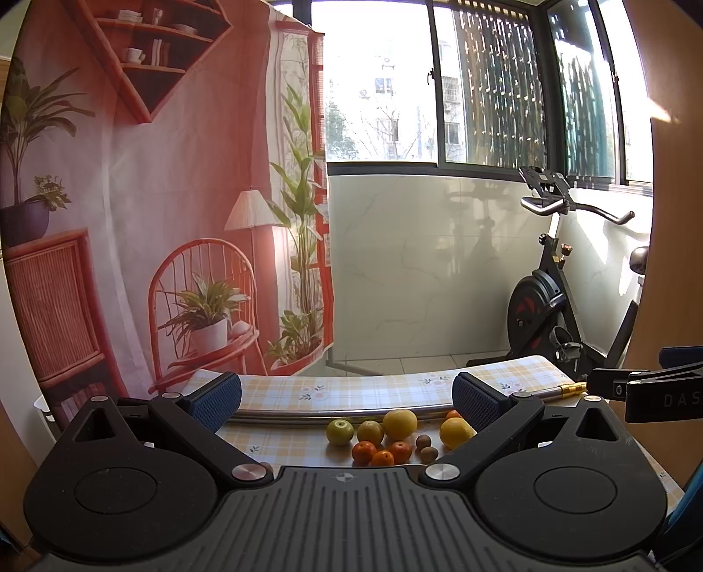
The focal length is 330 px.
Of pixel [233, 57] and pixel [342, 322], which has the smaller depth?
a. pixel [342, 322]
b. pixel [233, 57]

b

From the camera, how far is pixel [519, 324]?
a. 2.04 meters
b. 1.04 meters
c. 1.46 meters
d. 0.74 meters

c

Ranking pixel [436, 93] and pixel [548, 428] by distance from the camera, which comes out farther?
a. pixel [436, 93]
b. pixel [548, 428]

a

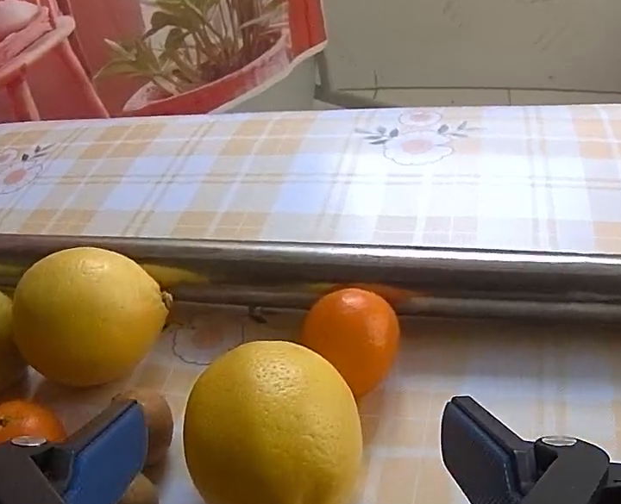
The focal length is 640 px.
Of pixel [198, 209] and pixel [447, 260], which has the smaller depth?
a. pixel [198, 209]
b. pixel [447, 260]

b

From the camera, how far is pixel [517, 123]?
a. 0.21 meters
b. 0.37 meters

b

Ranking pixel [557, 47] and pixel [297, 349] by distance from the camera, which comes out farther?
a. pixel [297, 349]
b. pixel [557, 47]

b

